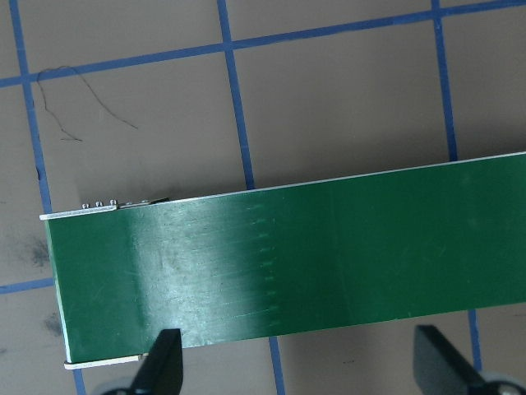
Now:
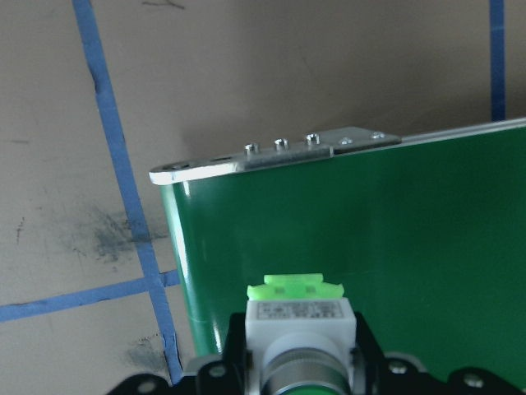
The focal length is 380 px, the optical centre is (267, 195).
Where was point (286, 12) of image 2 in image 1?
[130, 141]
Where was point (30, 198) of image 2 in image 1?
[3, 231]
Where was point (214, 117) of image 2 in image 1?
[95, 192]
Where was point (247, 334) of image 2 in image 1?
moved
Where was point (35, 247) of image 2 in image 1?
[3, 256]
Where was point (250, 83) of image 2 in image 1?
[113, 175]
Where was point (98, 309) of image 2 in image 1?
[31, 293]
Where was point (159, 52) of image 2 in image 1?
[69, 160]
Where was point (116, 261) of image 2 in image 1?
[42, 266]
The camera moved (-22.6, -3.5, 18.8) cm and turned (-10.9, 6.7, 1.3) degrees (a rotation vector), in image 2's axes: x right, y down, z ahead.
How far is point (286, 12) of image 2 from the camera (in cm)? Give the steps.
Match in image 1: (130, 141)
Lens distortion: small
Corrected for the turn = (130, 141) rotated by (10.9, -6.7, -1.3) degrees = (67, 63)
Disparity in x = 67 − 286 = -219 px
Pixels from centre = 67 − 267 = -200 px
Depth = (focal length × move right − pixels from centre × move ahead) / disparity = (380 × (-22.6) − (-200) × 18.8) / (-219) = (-8588 − (-3760)) / (-219) = -4828 / (-219) = 22.0 cm
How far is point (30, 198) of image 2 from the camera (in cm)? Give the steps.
Match in image 1: (3, 231)
Lens distortion: small
Corrected for the turn = (3, 231) rotated by (10.9, -6.7, -1.3) degrees = (-68, 165)
Disparity in x = -68 − 30 = -98 px
Pixels from centre = -68 − 267 = -335 px
Depth = (focal length × move right − pixels from centre × move ahead) / disparity = (380 × (-22.6) − (-335) × 18.8) / (-98) = (-8588 − (-6298)) / (-98) = -2290 / (-98) = 23.4 cm
